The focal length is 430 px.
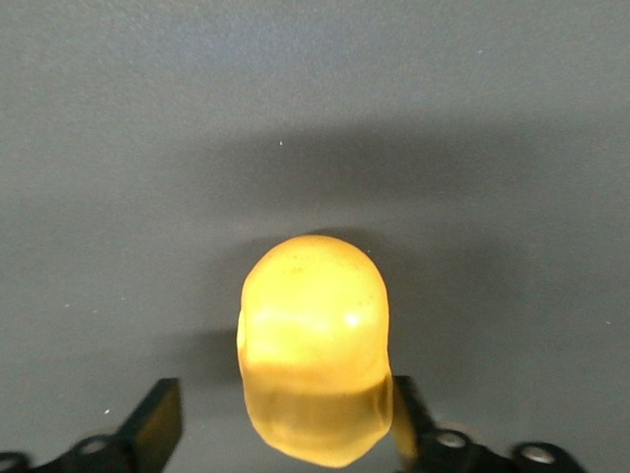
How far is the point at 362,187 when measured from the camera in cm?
16.2

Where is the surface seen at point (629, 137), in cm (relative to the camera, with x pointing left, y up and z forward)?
(-11.6, 3.6, 15.9)

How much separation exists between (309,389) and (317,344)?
1.7 centimetres

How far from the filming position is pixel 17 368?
183mm

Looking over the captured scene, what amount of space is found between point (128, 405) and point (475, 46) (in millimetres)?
202

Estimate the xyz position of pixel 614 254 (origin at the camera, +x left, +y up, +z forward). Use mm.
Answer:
(-122, -8, 175)

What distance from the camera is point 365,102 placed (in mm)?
152

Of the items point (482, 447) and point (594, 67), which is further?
point (594, 67)

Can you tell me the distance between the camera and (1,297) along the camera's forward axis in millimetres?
172

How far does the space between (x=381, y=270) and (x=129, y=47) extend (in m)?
0.12

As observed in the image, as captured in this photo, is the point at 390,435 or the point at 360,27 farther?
the point at 390,435

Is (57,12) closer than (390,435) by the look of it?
Yes

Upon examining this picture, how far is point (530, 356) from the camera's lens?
0.19 meters

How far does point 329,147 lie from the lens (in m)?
0.16

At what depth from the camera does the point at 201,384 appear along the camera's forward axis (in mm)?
189

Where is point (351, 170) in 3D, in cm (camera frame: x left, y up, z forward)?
(-1.3, 2.4, 16.0)

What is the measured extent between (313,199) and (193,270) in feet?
0.18

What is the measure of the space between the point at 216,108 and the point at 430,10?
0.08m

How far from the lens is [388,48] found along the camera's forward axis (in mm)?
146

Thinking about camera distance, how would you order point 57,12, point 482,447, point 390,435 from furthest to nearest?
point 390,435, point 57,12, point 482,447

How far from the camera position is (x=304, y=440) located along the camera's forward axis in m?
0.14

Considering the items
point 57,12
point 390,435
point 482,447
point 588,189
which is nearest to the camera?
point 482,447

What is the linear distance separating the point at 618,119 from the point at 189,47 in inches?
6.06
